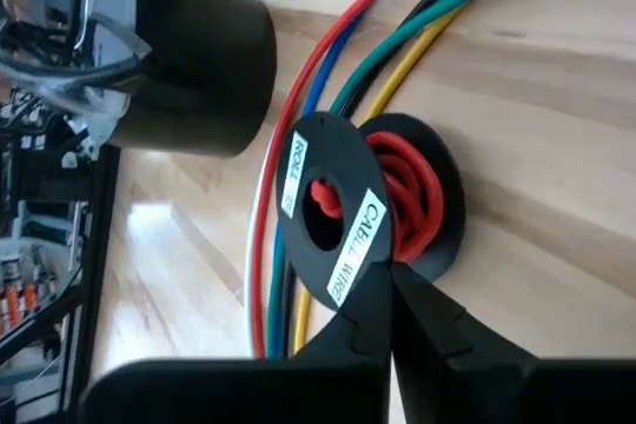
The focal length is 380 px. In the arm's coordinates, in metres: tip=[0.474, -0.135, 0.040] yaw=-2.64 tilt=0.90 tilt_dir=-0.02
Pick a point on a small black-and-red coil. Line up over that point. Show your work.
Small black-and-red coil: at (381, 201)
Going straight down, the gripper lands at: (462, 264)
Offset right in the picture ≈ 0.002 m
Offset up in the picture ≈ 0.020 m
Picture right, in the arm's axes = (cos(yaw), sin(yaw)) = (cos(-2.64), sin(-2.64)) = (-0.877, -0.481)
Picture up, in the arm's axes = (-sin(yaw), cos(yaw)) = (0.481, -0.877)
Move = offset right * picture right + offset up * picture up = 0.002 * (-0.877, -0.481) + 0.020 * (0.481, -0.877) = (0.008, -0.019) m
New position = tip + move = (0.474, -0.135) + (0.008, -0.019) = (0.482, -0.154) m
Length of the move = sqrt(0.008^2 + (-0.019)^2) = 0.021 m
Lined up before the move (within 0.02 m)? 0.021 >= 0.02, so no
